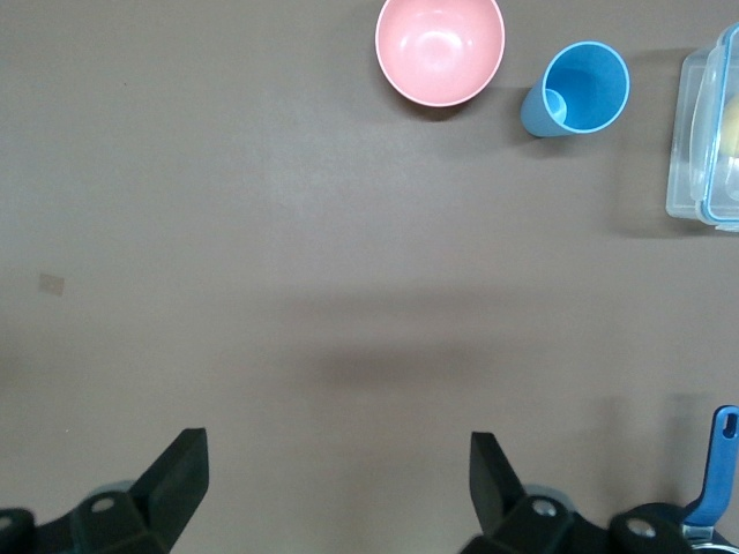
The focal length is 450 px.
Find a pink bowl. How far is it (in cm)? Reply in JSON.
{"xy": [439, 46], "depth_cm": 50.1}
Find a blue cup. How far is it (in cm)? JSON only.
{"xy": [583, 90], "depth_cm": 47.8}
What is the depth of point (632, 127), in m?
0.528
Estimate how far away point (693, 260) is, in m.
0.550
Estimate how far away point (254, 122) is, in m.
0.524
